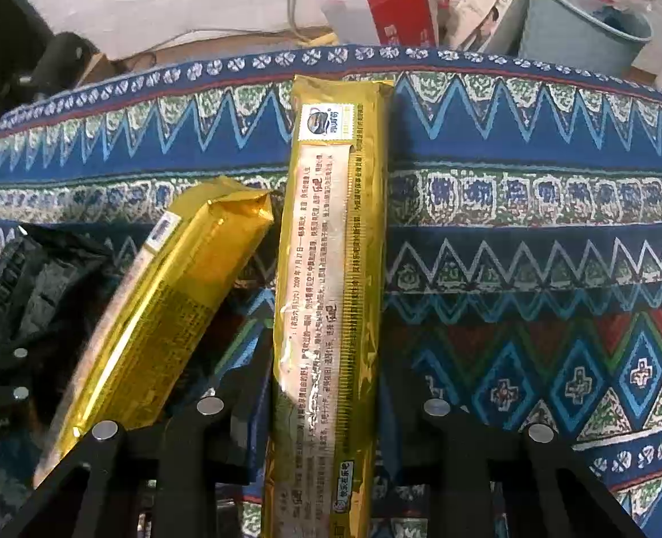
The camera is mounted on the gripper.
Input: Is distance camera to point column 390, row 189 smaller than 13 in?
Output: Yep.
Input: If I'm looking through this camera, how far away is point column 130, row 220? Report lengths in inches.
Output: 6.8 in.
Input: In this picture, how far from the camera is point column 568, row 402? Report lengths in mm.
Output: 119 mm.
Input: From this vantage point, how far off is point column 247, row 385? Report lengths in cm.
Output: 8.7 cm.
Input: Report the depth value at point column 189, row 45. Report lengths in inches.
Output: 28.6 in.
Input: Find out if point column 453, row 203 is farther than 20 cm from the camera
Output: Nope.
